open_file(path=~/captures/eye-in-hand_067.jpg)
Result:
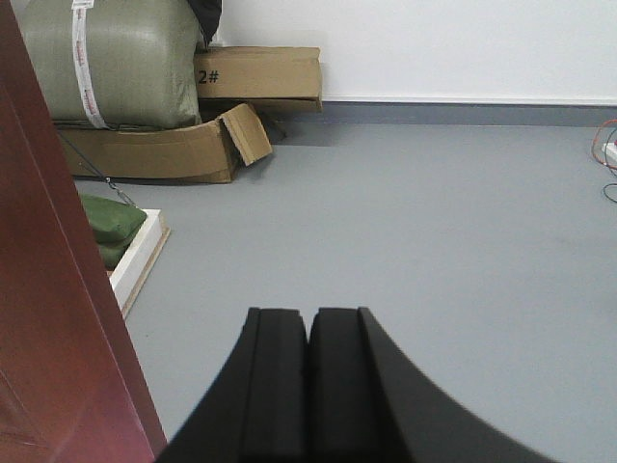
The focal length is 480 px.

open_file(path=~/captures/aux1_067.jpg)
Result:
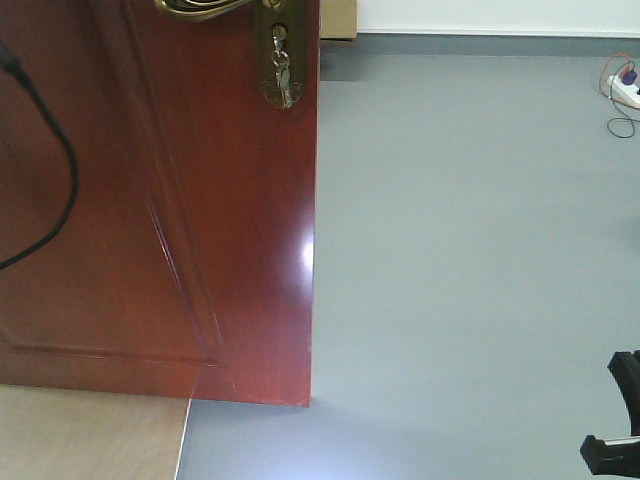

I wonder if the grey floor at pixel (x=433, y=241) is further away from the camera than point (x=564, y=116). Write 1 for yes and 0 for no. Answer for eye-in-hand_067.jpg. 0
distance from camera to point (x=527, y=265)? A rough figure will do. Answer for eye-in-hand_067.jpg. around 5ft
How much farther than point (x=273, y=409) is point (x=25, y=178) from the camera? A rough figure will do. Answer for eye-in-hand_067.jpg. around 1ft
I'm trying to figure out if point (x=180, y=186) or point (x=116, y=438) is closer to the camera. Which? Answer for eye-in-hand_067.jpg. point (x=116, y=438)
